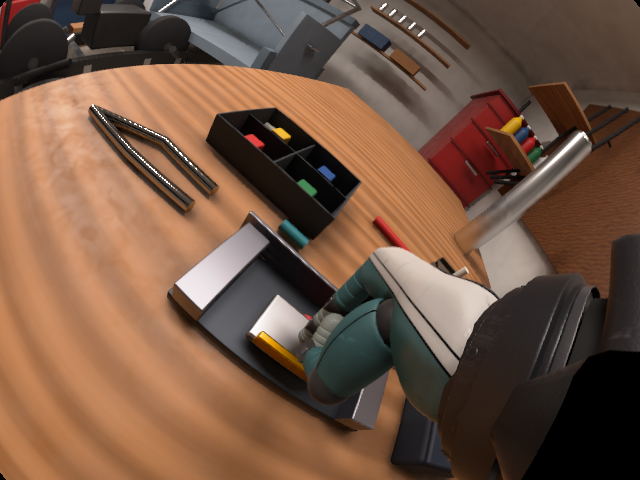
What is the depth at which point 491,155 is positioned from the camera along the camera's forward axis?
1.997 meters

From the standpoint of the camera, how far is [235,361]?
6.90 inches

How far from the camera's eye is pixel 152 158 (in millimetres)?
231

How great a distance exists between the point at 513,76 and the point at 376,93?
2.636 m

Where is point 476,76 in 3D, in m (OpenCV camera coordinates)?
(2.680, -2.800, 2.775)

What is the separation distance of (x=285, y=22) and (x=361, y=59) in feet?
5.566

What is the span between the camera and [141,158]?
20.3 cm

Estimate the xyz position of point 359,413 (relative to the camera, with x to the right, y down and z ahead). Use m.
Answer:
(0.035, 0.152, 0.169)

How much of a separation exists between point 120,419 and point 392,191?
28.33 inches

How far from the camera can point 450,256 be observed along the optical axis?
68.0cm

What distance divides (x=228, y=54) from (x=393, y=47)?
9.960ft

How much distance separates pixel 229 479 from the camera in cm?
10.6

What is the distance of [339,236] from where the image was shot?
0.368 m

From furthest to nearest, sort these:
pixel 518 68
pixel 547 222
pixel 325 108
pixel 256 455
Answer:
pixel 518 68, pixel 547 222, pixel 325 108, pixel 256 455

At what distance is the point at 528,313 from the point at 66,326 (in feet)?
0.809

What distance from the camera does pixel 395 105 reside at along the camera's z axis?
364.2 centimetres

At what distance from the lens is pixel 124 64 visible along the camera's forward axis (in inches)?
47.27

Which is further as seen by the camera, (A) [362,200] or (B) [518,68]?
(B) [518,68]

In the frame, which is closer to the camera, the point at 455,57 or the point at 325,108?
the point at 325,108

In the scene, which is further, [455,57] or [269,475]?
[455,57]

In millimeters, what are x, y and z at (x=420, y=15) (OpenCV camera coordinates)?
(1733, -3872, 2537)

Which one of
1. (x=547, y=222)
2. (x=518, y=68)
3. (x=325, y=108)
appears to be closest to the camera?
(x=325, y=108)

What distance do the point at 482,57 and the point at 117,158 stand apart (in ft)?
15.954
